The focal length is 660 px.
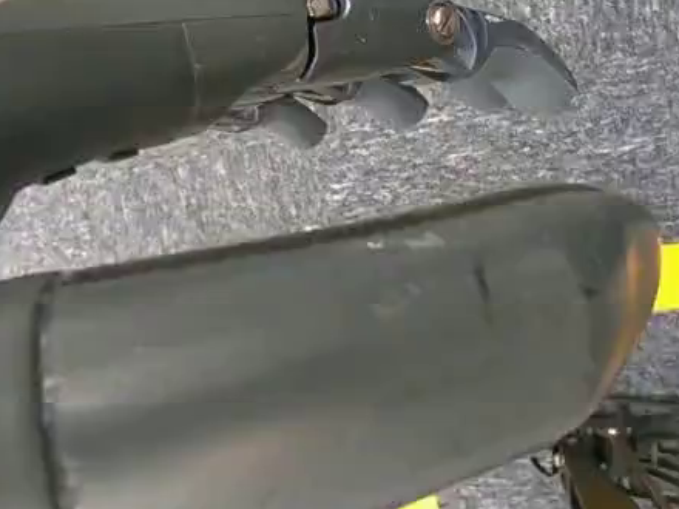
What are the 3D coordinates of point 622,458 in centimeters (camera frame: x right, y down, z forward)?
(22.9, 16.5, 51.2)

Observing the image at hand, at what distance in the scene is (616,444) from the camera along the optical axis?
1.696ft

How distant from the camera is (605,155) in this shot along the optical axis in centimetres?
53.1

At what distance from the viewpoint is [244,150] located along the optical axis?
2.548 ft

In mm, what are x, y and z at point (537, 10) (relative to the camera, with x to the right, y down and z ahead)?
(168, -207, 544)

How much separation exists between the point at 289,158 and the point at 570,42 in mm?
326

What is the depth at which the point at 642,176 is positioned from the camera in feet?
1.695

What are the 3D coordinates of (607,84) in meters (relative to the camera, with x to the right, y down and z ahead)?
(0.219, -0.140, 0.522)

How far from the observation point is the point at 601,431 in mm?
532

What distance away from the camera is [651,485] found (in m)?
0.518

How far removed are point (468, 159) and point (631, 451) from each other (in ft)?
0.953

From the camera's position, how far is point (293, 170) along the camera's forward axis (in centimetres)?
73.5

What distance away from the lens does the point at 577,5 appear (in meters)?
0.525

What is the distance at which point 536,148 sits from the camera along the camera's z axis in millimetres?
565
